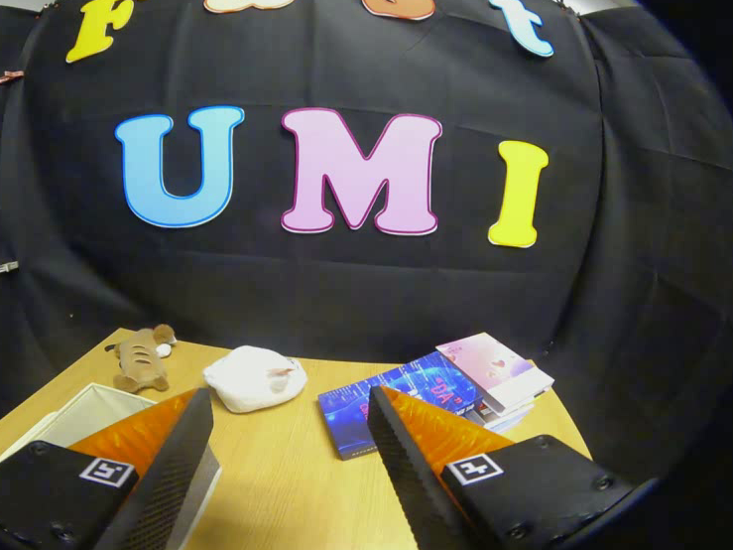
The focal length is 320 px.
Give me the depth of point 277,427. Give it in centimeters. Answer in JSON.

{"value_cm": 50.5}

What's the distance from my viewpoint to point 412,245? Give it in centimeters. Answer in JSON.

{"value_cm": 76.2}

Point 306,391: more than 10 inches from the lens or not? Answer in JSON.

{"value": true}

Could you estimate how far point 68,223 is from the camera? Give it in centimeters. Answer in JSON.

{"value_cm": 60.7}

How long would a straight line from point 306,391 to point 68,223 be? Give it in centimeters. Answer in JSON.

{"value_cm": 81.9}

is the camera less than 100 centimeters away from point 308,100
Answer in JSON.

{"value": true}

